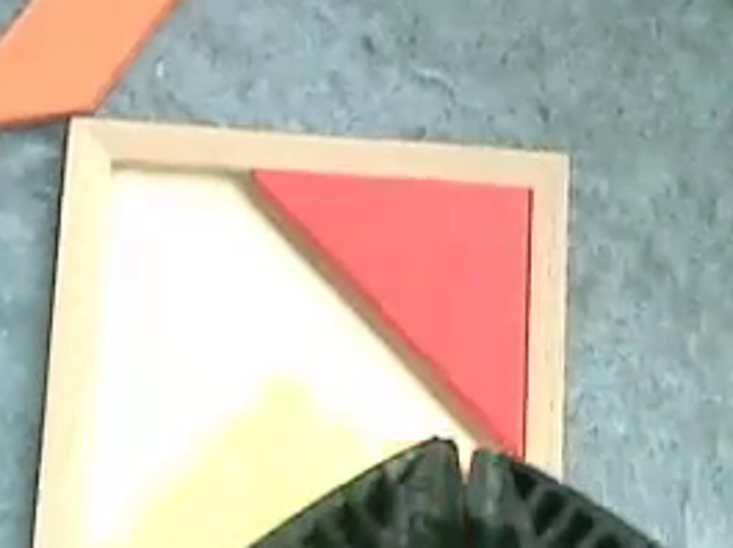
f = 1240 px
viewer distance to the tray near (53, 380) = 30.2 centimetres
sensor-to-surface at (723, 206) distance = 32.4 centimetres
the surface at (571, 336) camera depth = 31.7 centimetres
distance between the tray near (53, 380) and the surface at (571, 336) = 12.4 centimetres
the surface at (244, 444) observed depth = 30.6 centimetres
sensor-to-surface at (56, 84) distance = 30.9 centimetres
